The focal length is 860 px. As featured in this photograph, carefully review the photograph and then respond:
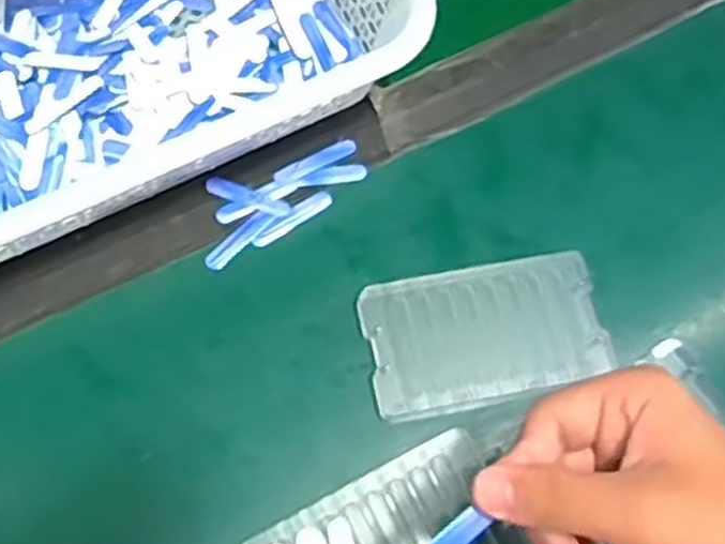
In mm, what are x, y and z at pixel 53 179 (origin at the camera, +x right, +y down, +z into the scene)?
(-173, -53, 466)

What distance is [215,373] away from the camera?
1.467 feet

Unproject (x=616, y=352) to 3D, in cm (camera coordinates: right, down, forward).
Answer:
(13.0, 3.9, 46.0)

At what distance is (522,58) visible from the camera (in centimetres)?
52.3

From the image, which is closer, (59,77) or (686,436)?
(686,436)

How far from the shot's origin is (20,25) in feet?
1.647

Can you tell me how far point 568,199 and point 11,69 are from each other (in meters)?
0.335

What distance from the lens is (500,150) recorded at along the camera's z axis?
0.501 m

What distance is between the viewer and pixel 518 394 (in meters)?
0.450

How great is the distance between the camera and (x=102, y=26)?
20.05 inches

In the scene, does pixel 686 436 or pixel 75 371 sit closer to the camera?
pixel 686 436

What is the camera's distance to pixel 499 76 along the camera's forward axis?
519 millimetres

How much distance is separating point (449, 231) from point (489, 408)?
9.9 centimetres

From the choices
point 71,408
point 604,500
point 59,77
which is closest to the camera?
point 604,500

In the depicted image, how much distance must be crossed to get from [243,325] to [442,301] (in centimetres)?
10.6

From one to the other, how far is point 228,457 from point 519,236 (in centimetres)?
19.8

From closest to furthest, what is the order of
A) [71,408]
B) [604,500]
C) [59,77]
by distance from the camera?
[604,500] < [71,408] < [59,77]

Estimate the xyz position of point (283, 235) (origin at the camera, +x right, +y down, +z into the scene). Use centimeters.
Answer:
(-4.5, -2.2, 47.5)

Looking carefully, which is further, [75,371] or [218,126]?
[218,126]

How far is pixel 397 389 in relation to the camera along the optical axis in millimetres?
448

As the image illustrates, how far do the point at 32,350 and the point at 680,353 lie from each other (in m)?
0.334

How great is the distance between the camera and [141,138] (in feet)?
1.552

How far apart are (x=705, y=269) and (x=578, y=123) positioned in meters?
0.107
